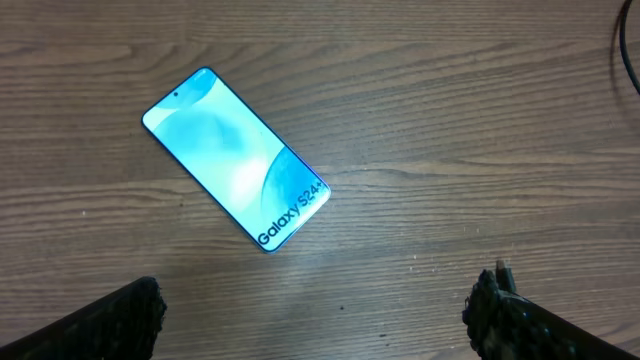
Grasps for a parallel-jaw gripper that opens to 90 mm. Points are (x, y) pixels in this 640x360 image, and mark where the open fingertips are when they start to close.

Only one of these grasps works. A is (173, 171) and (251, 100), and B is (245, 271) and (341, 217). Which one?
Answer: A

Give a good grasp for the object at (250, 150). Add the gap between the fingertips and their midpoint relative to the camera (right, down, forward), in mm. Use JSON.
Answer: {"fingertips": [[196, 195], [276, 123]], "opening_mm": 90, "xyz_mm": [-70, -19, 274]}

